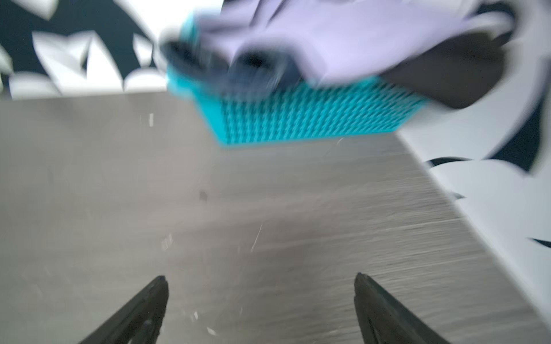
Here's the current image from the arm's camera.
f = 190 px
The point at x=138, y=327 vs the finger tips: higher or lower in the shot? lower
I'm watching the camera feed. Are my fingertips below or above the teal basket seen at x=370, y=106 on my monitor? below
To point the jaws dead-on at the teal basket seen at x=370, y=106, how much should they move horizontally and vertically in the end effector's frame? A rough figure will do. 131mm to the right / 49mm up
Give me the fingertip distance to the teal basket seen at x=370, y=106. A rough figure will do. 239mm
